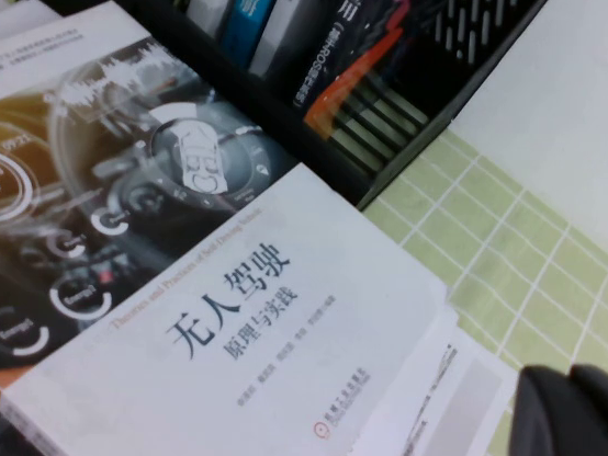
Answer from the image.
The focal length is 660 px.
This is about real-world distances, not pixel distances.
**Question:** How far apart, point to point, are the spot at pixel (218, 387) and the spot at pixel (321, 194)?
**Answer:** 11.8 centimetres

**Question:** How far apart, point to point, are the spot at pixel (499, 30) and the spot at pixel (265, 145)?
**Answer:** 25.8 centimetres

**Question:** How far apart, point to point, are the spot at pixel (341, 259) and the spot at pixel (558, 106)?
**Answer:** 28.9 centimetres

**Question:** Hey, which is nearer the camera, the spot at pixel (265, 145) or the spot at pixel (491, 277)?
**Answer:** The spot at pixel (265, 145)

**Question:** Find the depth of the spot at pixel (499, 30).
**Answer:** 49.6 centimetres

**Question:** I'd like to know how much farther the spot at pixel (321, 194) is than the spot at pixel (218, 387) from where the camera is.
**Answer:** 8.3 centimetres

